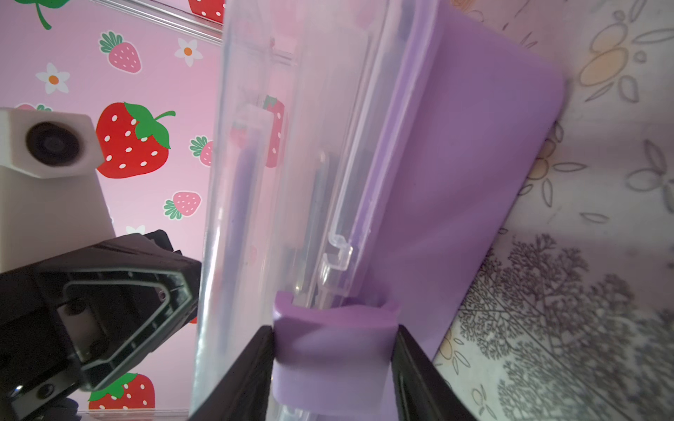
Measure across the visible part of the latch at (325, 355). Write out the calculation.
Actual size ≈ 4.2 cm
Opposite edges: (275, 350), (390, 362)
Size in pixels = √((390 − 275)² + (362 − 350)²) = 116 px
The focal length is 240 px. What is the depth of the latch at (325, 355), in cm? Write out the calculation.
Distance from the camera = focal length × actual size ÷ size in pixels = 240 × 4.2 ÷ 116 = 8.7 cm
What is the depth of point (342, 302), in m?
0.10
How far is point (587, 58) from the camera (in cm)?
9.0
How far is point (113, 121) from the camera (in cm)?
58.4
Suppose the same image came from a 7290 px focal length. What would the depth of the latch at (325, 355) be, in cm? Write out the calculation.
Distance from the camera = focal length × actual size ÷ size in pixels = 7290 × 4.2 ÷ 116 = 263.9 cm
